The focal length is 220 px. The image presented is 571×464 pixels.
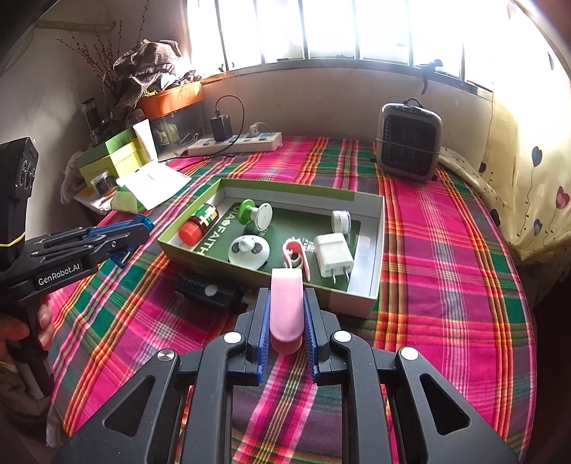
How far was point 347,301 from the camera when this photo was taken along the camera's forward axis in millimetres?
167

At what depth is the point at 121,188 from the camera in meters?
0.322

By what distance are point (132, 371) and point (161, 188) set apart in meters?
0.339

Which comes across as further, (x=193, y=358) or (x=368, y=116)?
(x=368, y=116)

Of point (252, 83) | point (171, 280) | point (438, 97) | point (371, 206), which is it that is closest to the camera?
point (171, 280)

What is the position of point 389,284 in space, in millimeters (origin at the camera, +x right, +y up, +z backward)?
(106, -45, -200)

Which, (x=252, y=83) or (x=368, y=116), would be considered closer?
(x=368, y=116)

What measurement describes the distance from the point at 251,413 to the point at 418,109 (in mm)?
450

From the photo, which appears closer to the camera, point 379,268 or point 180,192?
point 379,268

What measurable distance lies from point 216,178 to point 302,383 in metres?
0.372

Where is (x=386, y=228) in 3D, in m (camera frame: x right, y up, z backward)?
(0.131, 0.013, -0.258)

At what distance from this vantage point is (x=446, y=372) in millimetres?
123

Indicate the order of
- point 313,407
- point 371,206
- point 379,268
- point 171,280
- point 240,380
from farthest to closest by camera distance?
1. point 371,206
2. point 171,280
3. point 379,268
4. point 313,407
5. point 240,380

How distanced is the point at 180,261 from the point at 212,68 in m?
0.712

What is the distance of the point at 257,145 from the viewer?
1.580 feet

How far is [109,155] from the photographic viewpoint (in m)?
0.468

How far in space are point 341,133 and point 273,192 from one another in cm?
36.4

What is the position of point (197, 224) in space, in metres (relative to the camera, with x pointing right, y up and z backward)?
(-0.108, 0.019, -0.258)

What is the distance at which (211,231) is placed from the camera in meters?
0.285

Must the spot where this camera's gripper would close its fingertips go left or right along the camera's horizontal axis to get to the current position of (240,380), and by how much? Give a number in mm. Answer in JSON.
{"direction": "left", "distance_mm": 17}

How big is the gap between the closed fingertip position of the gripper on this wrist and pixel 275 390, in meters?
0.082

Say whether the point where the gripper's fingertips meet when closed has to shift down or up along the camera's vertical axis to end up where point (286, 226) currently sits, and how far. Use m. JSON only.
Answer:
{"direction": "up", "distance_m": 0.053}

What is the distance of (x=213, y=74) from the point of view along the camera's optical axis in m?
0.577

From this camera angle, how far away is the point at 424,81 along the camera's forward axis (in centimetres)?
34.1

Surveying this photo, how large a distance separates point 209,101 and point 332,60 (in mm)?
445

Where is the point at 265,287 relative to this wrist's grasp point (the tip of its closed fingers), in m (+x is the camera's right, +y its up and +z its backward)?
(-0.017, -0.006, -0.066)

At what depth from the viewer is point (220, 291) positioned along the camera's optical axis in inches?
7.51
